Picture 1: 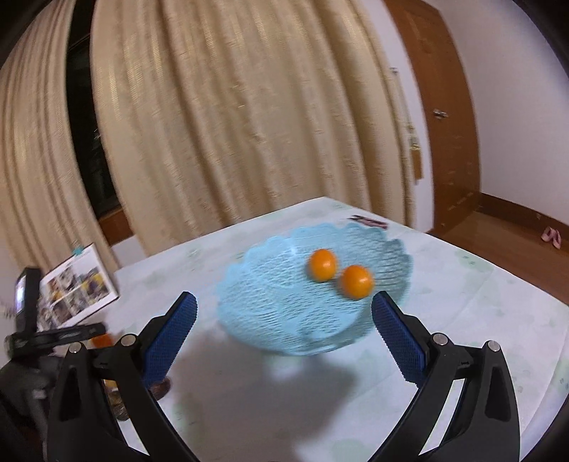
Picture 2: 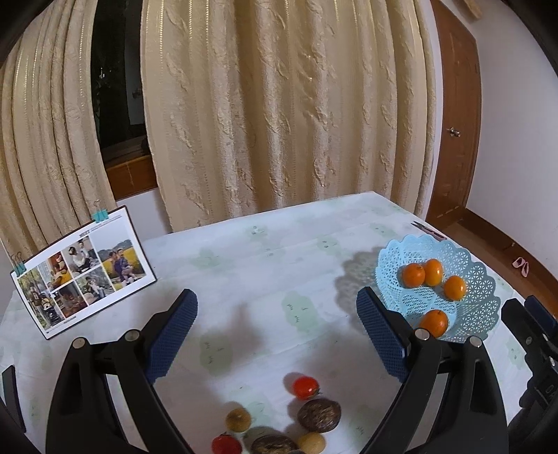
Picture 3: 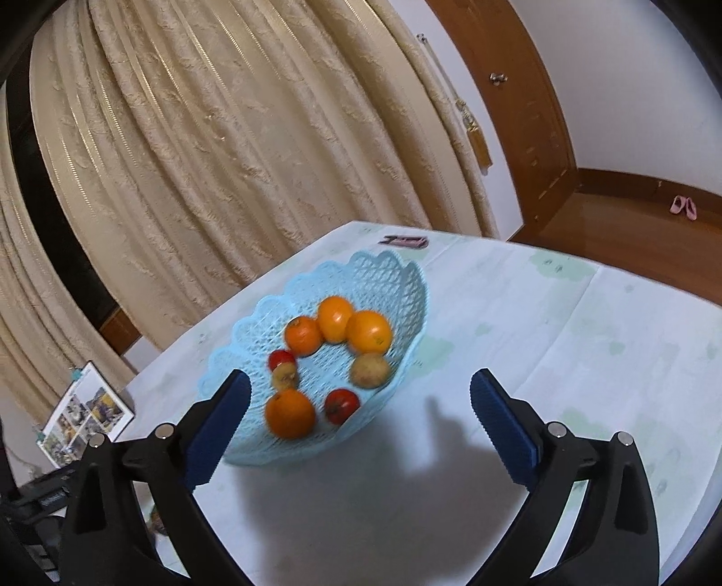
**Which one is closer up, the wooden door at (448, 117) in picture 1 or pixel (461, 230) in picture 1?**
the wooden door at (448, 117) in picture 1

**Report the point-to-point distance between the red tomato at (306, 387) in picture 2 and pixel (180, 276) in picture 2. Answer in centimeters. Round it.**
27 cm

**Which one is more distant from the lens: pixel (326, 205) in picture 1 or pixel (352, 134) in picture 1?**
pixel (352, 134) in picture 1

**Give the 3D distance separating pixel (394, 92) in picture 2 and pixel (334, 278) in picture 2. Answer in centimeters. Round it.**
78 cm

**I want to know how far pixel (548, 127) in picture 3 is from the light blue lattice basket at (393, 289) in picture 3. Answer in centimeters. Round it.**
193 cm

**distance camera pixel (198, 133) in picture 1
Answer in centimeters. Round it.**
57 cm

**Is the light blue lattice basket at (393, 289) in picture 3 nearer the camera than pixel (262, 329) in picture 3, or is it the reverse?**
the light blue lattice basket at (393, 289) in picture 3

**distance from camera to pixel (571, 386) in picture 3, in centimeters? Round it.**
12 cm

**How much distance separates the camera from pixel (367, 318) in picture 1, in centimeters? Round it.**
20 cm

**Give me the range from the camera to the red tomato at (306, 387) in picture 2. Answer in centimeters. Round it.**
17 cm

